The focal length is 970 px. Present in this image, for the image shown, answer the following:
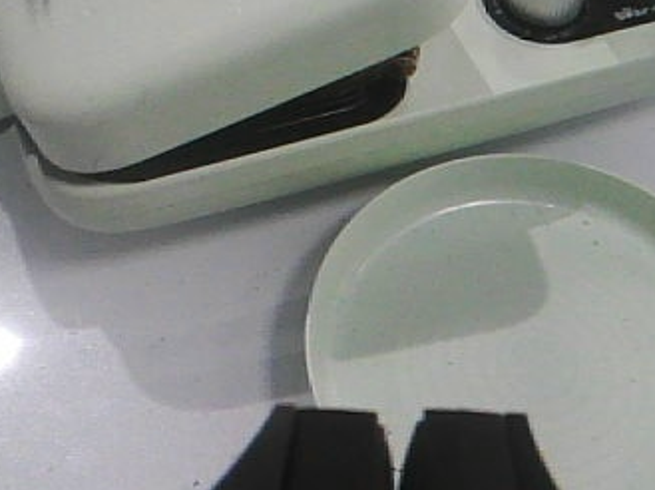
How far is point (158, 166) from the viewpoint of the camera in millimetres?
355

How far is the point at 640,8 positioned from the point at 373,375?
19.9 cm

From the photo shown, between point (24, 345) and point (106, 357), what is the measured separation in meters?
0.031

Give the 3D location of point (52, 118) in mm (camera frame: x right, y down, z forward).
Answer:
(-87, -40, 321)

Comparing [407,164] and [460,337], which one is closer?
[460,337]

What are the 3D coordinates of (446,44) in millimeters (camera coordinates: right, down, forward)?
(49, -82, 401)

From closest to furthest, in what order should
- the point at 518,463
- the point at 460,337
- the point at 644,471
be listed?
the point at 518,463, the point at 644,471, the point at 460,337

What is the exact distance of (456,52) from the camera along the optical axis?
399 millimetres

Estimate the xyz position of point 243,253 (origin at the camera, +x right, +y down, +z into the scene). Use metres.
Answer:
(-0.034, 0.004, 0.408)

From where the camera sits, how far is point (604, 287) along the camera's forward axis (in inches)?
15.87

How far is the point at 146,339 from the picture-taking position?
0.385 m

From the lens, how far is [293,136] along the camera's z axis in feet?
1.208

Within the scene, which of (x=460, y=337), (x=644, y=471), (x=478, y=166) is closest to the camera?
(x=644, y=471)

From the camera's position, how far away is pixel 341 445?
105mm

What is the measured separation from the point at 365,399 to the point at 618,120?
0.196 meters

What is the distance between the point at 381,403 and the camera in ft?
1.205

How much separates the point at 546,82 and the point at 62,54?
0.616 ft

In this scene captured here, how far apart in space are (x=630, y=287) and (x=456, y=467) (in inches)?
12.81

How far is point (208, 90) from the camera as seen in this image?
1.075 feet

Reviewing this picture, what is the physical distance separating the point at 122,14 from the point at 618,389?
0.753 ft

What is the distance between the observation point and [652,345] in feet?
1.274

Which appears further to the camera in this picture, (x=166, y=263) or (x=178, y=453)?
(x=166, y=263)

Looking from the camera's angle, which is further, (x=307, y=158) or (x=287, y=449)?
(x=307, y=158)
